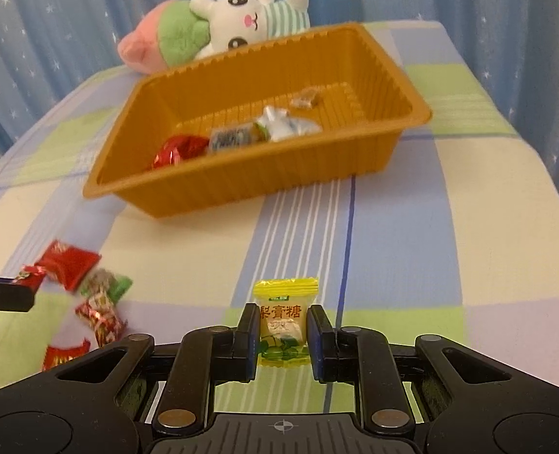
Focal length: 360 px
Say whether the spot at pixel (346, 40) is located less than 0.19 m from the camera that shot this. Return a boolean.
False

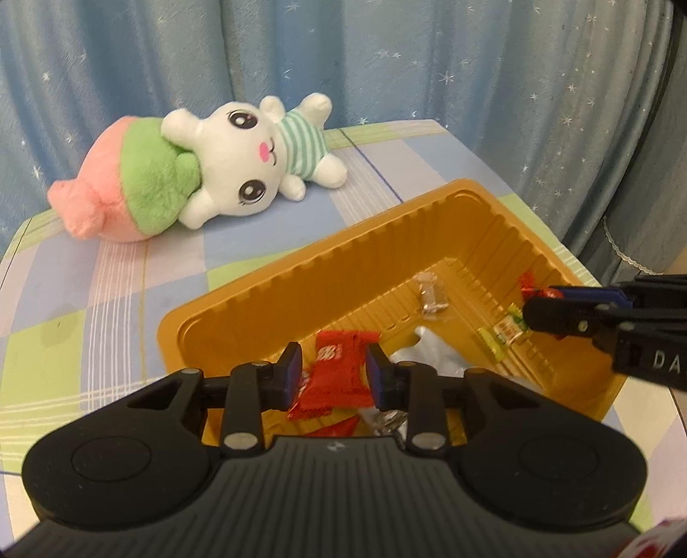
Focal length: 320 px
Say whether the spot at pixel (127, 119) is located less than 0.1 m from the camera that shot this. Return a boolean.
False

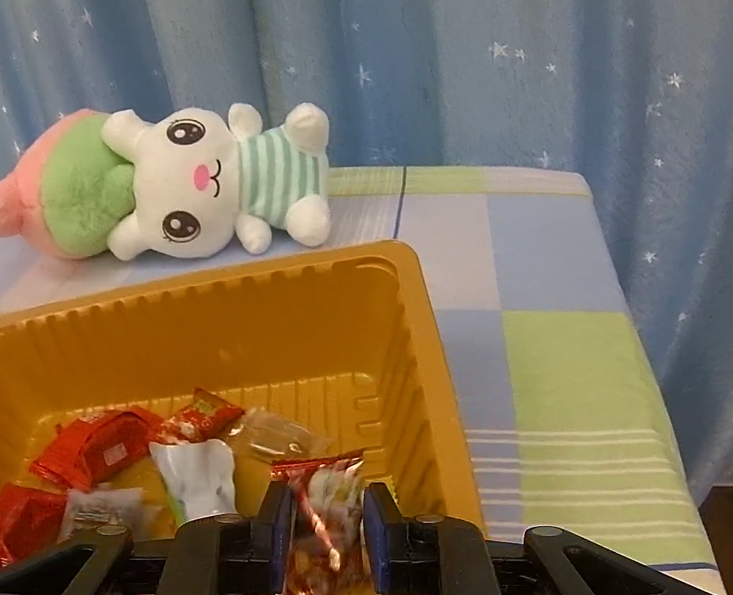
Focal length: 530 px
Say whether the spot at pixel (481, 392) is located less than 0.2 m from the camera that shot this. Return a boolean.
False

